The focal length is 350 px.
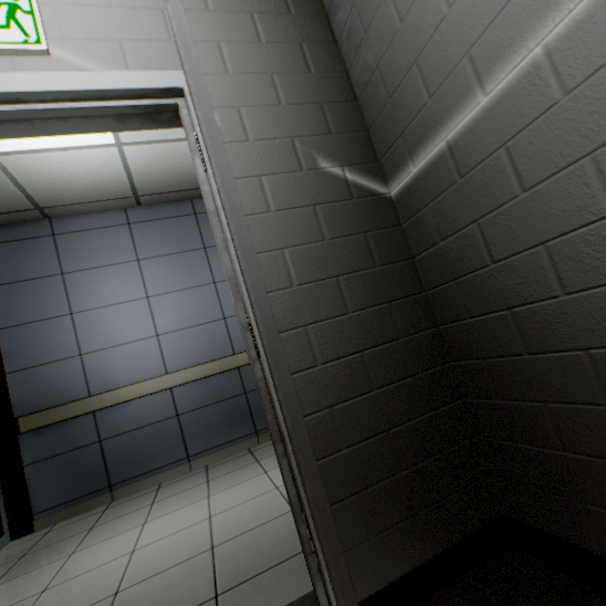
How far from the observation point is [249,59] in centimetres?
163

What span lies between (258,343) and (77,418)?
11.9 feet

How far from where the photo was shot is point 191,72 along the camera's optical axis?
3.59 feet

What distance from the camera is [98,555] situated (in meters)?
2.46

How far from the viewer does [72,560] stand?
254cm

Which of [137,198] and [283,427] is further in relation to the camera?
[137,198]

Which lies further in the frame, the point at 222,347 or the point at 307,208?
the point at 222,347

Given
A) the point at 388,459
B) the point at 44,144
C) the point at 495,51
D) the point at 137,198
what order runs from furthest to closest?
1. the point at 137,198
2. the point at 44,144
3. the point at 388,459
4. the point at 495,51

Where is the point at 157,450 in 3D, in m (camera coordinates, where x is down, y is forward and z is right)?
(1.68, 4.06, -1.64)

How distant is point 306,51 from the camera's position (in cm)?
173

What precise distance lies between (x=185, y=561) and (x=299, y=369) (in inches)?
57.9

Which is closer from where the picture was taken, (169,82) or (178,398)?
(169,82)

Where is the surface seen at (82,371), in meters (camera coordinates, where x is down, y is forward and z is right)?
(0.76, 4.03, -2.46)

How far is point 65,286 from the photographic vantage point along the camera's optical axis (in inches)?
164

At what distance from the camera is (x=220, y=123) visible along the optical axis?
152 cm

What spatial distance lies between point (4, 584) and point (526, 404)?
3.49 m

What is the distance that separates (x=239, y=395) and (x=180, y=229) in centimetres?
227

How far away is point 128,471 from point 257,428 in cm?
145

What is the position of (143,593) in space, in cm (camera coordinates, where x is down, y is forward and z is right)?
(146, 179, -80)

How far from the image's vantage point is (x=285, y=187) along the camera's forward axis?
1.54m

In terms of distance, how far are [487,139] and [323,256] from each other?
72 centimetres

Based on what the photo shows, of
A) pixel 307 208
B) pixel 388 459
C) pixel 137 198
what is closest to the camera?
pixel 388 459

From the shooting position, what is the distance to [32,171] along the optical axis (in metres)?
3.44
